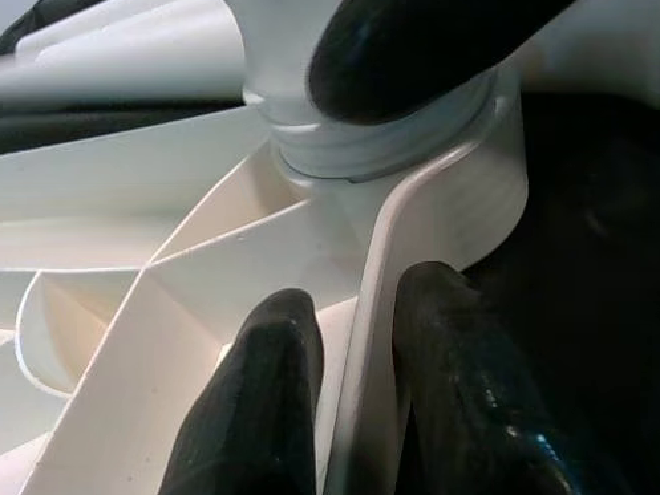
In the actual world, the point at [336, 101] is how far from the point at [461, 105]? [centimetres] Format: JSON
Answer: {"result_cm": 3.1}
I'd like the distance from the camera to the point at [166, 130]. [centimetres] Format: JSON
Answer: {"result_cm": 18.2}
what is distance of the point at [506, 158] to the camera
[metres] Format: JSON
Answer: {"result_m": 0.119}
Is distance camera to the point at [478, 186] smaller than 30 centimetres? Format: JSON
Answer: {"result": true}
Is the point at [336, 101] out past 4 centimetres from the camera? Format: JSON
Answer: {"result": true}
